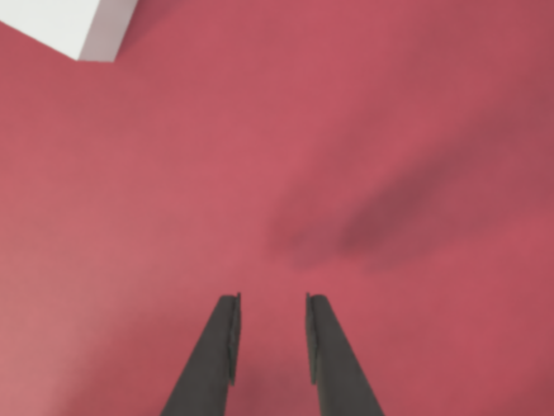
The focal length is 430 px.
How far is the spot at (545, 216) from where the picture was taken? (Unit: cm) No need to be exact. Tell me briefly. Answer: The spot at (545, 216) lies at roughly 17 centimeters from the camera.
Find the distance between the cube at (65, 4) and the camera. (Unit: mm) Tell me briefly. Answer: The cube at (65, 4) appears at a camera distance of 126 millimeters.
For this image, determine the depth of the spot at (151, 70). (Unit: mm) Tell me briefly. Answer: In this image, the depth of the spot at (151, 70) is roughly 159 millimeters.
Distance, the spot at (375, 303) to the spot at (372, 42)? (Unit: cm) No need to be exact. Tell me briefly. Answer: Measured in 3D, the distance from the spot at (375, 303) to the spot at (372, 42) is 11 centimeters.
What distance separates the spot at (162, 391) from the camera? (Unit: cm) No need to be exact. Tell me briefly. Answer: The z-distance from the camera to the spot at (162, 391) is 20 centimeters.
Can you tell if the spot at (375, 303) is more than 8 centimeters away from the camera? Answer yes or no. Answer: yes
